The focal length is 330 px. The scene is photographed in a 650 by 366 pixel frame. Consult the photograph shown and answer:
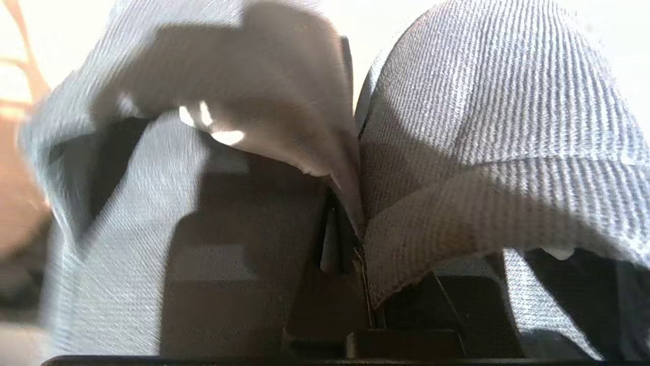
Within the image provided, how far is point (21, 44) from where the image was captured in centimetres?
41.5

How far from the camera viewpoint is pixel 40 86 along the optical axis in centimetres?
43.2

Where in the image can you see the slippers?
(482, 152)
